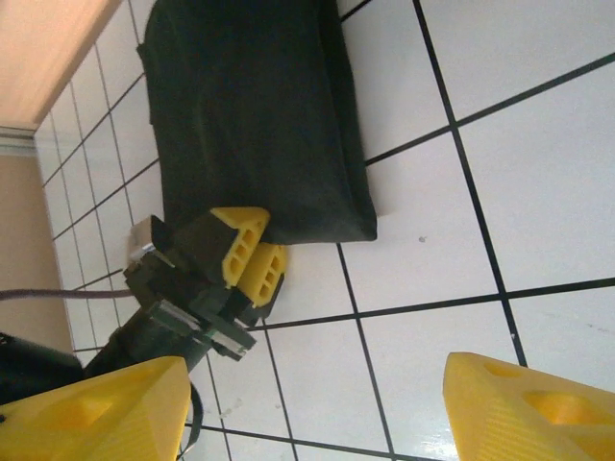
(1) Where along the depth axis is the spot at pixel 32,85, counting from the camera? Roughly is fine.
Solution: 58 centimeters
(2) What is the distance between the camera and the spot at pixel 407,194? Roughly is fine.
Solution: 24 centimeters
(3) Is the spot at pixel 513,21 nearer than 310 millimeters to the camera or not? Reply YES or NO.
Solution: YES
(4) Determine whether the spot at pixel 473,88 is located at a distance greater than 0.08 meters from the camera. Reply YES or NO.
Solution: YES
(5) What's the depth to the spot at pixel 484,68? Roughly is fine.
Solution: 20 centimeters
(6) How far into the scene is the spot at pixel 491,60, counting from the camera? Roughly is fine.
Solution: 20 centimeters
